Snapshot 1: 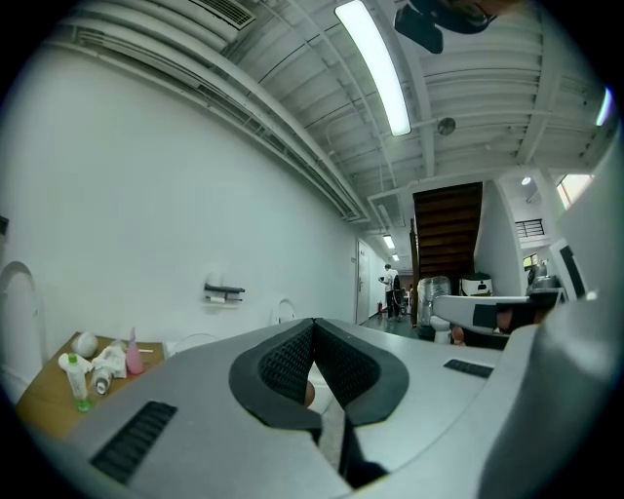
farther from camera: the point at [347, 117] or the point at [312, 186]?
point at [312, 186]

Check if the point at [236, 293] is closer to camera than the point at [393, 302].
Yep

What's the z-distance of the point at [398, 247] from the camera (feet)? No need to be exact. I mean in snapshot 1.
16

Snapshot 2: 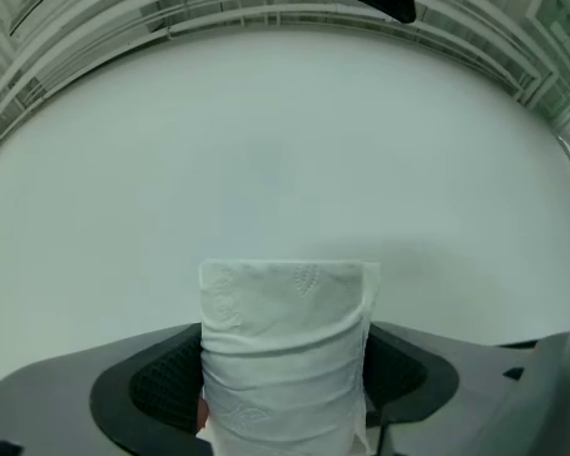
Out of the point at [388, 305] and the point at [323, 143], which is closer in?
point at [388, 305]

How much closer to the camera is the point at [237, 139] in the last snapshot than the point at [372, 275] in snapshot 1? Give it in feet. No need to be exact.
14

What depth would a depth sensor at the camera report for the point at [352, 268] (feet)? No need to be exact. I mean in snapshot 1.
11

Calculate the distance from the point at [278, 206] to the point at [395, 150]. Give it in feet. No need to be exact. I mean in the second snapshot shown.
1

